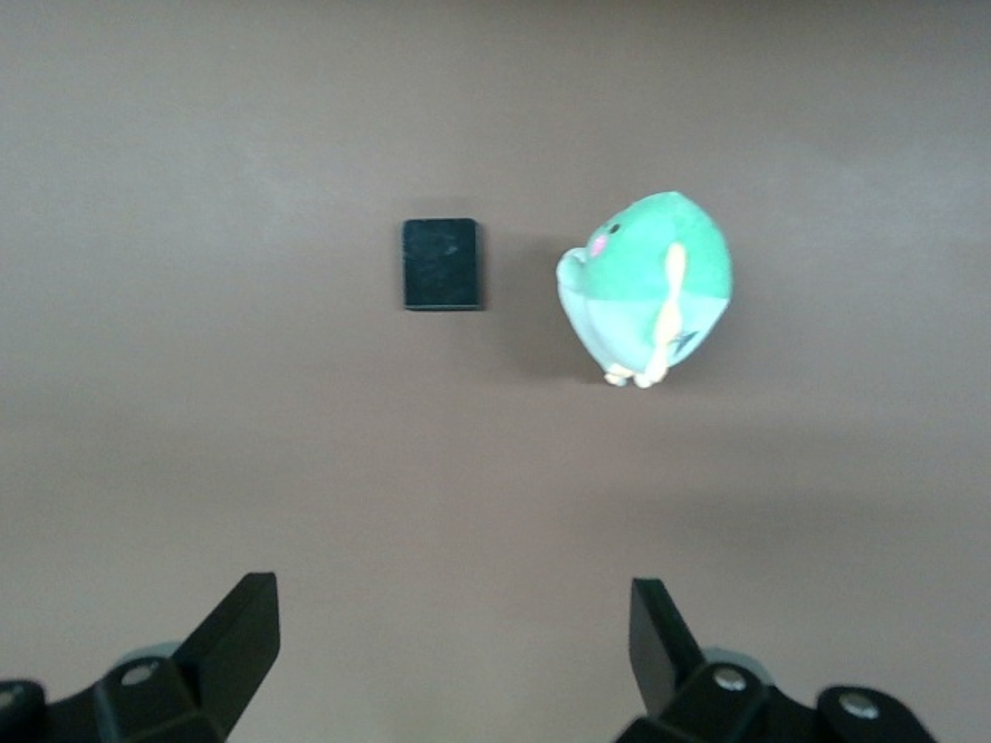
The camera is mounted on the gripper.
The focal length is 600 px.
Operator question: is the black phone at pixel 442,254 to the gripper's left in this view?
yes
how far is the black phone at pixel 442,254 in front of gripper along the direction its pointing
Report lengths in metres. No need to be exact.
Approximately 0.43 metres.
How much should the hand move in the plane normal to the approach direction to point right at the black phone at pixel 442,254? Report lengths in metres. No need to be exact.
0.04 metres to the left; 0.13 metres up.
